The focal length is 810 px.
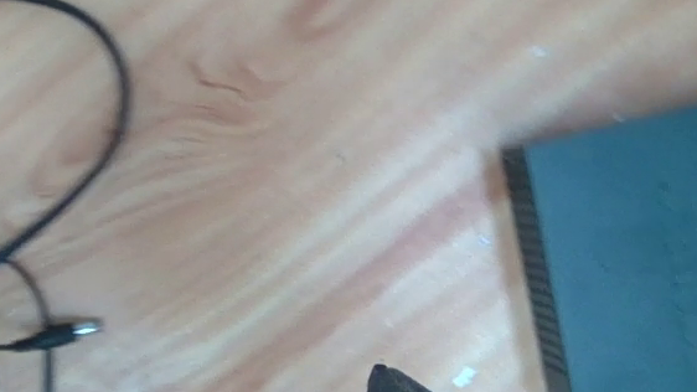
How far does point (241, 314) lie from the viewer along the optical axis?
1.032ft

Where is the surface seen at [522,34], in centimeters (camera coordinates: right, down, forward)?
(6.3, -6.0, 33.3)

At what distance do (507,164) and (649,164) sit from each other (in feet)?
0.154

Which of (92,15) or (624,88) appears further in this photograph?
(624,88)

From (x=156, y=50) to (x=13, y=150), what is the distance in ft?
0.225

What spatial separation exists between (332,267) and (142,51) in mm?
112

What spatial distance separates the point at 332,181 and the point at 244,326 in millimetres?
66

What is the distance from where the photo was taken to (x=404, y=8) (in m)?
0.326

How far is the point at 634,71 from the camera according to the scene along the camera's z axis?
1.114 ft

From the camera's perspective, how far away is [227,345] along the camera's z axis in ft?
1.029

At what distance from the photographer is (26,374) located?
301mm

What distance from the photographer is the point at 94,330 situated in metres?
0.302

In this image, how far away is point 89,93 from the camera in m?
0.306

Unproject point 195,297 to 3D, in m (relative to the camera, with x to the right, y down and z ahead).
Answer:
(-0.061, 0.040, 0.312)

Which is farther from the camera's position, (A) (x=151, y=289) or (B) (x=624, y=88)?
(B) (x=624, y=88)

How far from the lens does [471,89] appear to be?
33.0 cm

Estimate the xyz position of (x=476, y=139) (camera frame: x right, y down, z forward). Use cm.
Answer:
(4.7, -2.1, 33.0)

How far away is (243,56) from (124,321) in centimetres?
11.3

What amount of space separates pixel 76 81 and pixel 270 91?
0.076 metres

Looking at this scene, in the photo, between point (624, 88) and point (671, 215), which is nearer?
point (671, 215)

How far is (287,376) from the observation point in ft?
1.041
